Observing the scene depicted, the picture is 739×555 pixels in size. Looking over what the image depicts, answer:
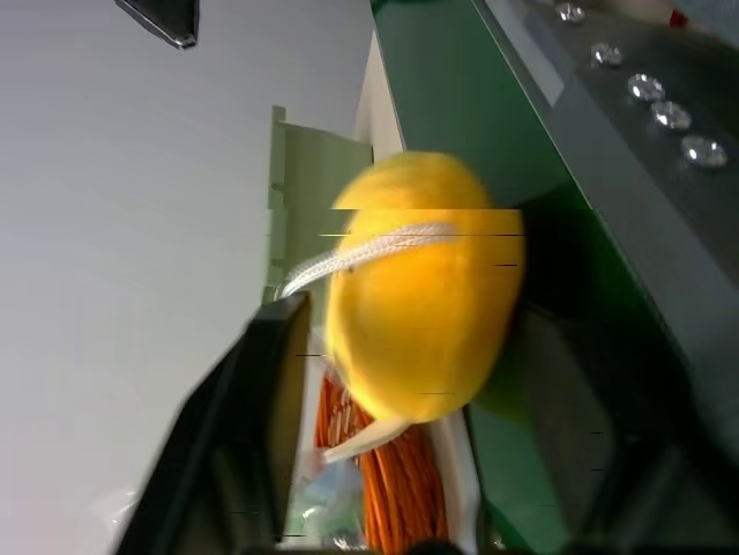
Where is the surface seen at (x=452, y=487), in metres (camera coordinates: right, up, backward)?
(0.055, -0.138, -0.300)

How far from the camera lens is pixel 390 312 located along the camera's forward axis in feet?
0.321

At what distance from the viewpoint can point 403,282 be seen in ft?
0.314

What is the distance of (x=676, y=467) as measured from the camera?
0.211 ft

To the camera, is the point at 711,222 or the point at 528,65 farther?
the point at 528,65

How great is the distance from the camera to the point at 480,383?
0.104 metres

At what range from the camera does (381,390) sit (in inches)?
4.06

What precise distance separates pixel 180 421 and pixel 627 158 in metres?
0.092

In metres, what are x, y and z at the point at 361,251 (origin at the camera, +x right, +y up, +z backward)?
(-0.002, 0.006, -0.098)

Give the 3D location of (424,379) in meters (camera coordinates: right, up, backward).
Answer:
(0.012, -0.022, -0.100)

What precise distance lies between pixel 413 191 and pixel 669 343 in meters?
0.056

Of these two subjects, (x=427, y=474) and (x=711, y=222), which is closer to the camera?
(x=711, y=222)

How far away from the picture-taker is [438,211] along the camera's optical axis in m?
0.095

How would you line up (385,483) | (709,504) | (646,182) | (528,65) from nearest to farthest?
(709,504), (646,182), (528,65), (385,483)

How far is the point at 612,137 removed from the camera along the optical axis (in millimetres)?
92

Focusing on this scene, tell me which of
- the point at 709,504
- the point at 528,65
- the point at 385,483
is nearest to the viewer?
the point at 709,504

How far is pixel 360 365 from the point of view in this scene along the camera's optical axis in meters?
0.103

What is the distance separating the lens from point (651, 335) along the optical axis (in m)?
0.078

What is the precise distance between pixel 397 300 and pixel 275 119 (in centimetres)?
56.1

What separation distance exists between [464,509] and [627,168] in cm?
26.1

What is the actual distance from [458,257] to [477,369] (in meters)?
0.025

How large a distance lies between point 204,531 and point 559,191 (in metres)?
0.102
